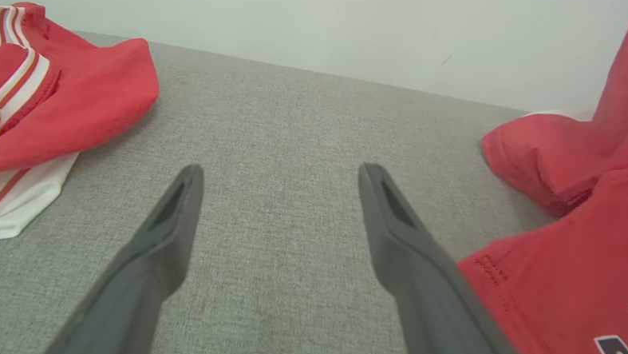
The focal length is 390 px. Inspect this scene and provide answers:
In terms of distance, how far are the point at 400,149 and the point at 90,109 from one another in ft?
0.764

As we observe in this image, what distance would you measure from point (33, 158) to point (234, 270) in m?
0.121

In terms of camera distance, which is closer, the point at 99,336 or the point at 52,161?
the point at 99,336

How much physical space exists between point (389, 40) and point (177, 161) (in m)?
0.450

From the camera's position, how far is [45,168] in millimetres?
204

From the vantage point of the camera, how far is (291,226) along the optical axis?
0.230m

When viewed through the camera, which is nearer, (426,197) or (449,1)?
(426,197)

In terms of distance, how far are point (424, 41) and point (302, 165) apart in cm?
42.0

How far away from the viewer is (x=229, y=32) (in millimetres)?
574

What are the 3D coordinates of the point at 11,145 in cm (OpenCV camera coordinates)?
(-15.5, -1.6, 17.9)

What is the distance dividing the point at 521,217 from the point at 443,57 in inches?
15.68

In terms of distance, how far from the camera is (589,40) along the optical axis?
0.613 m

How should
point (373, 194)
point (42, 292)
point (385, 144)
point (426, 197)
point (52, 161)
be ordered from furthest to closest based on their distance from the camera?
point (385, 144) → point (426, 197) → point (52, 161) → point (42, 292) → point (373, 194)

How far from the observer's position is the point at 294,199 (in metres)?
0.248

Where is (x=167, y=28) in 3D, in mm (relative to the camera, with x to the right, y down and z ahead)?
(-226, -230, 564)

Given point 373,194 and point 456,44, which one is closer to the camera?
point 373,194

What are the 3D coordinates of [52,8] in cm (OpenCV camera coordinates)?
(-40.2, -26.0, 53.6)

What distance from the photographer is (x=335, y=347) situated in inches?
7.27

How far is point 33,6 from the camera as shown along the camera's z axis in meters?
0.289

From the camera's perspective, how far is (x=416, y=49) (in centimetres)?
60.8

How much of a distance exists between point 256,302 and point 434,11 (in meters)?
0.535

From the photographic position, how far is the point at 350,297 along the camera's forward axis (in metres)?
0.205

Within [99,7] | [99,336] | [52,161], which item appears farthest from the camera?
[99,7]
